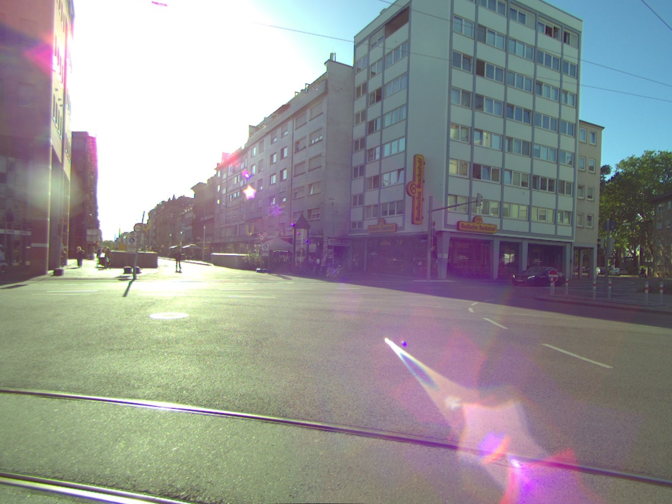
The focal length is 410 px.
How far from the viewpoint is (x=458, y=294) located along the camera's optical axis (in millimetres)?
19275

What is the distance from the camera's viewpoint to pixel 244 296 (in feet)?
41.3

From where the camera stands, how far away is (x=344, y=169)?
150ft

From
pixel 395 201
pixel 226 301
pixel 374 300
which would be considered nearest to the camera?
pixel 226 301

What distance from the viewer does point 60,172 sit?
94.2ft

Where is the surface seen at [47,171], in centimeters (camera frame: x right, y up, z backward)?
(-1527, 410, -2137)

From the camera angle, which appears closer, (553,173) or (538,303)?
(538,303)

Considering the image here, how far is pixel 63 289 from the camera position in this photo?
492 inches

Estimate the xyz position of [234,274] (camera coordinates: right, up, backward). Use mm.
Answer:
(-6507, -1407, -26237)

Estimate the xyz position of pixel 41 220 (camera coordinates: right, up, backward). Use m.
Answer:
(-15.51, 1.60, -21.24)

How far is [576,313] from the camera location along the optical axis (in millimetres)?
13491

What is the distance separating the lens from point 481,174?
38515 mm

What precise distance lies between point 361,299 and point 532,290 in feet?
54.6

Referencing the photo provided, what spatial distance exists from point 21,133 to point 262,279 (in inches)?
575

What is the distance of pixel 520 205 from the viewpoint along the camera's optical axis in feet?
127

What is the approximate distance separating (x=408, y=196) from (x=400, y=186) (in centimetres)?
144

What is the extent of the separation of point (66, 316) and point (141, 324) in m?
1.62

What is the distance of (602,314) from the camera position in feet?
45.4

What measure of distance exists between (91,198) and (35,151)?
58082 mm

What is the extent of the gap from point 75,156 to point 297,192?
4318 centimetres

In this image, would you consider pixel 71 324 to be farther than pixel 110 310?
No

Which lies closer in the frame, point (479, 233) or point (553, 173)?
point (479, 233)

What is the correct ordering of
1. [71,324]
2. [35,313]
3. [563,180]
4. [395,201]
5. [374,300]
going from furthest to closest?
[563,180]
[395,201]
[374,300]
[35,313]
[71,324]
